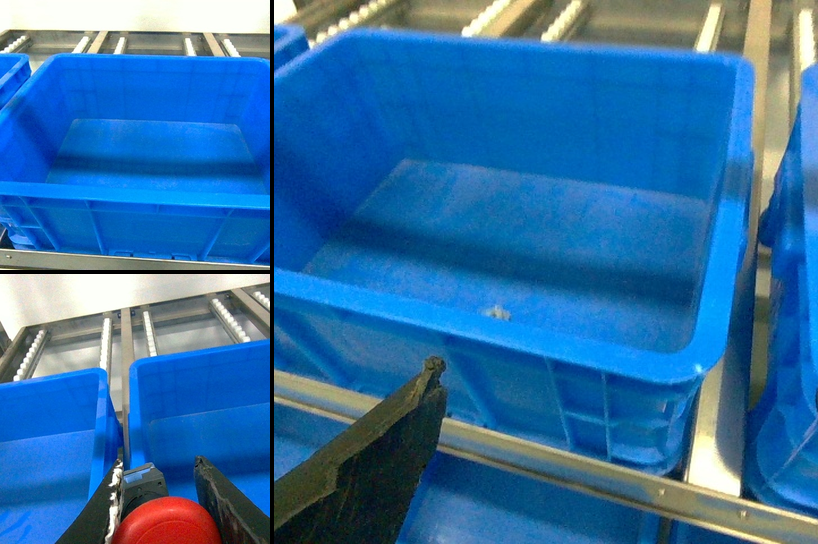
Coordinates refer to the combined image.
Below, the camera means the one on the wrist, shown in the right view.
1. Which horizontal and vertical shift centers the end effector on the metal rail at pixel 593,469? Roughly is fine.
1 cm left, then 20 cm down
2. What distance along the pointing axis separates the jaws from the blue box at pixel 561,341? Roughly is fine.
Approx. 9 cm
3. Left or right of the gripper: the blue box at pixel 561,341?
Left
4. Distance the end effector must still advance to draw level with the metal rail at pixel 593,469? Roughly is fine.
Approx. 13 cm
